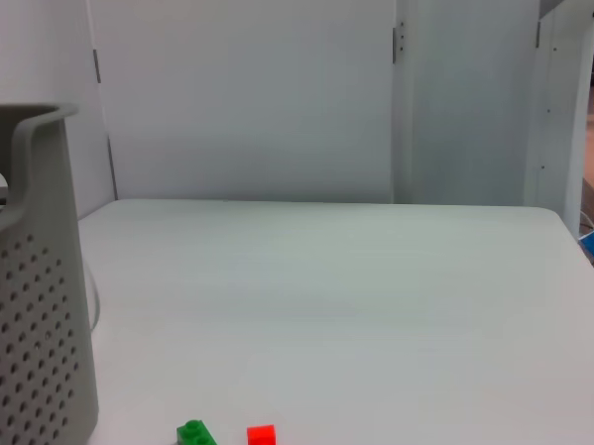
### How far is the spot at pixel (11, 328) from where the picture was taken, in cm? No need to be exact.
Roughly 27 cm from the viewpoint.

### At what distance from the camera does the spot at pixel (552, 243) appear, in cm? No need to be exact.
63 cm from the camera.

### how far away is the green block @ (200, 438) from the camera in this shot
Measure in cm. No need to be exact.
Depth: 34 cm.

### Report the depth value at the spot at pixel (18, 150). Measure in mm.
Roughly 264 mm from the viewpoint.

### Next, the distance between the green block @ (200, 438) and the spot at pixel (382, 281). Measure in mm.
Around 258 mm, point to point.

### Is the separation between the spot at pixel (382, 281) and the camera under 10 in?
no

